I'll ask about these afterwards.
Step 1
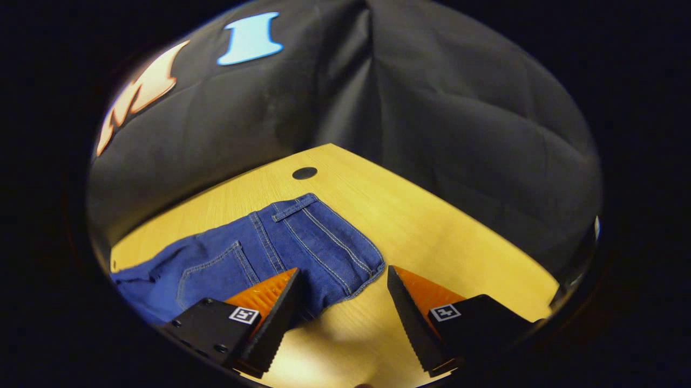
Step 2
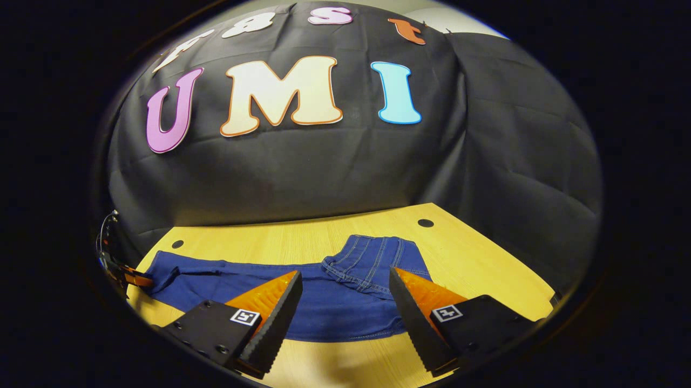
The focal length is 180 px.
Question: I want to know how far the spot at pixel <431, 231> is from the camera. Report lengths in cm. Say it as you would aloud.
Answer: forty-nine centimetres

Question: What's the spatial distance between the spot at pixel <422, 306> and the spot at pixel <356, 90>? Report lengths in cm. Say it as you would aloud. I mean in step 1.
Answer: sixty-four centimetres

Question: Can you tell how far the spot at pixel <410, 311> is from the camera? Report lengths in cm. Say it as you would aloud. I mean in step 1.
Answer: eight centimetres

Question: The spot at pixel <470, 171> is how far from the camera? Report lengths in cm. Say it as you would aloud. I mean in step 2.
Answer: seventy-one centimetres

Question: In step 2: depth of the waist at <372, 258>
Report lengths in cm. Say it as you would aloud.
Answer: thirty-five centimetres

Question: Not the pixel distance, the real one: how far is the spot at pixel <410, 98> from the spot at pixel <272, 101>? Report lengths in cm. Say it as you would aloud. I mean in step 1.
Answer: forty-five centimetres

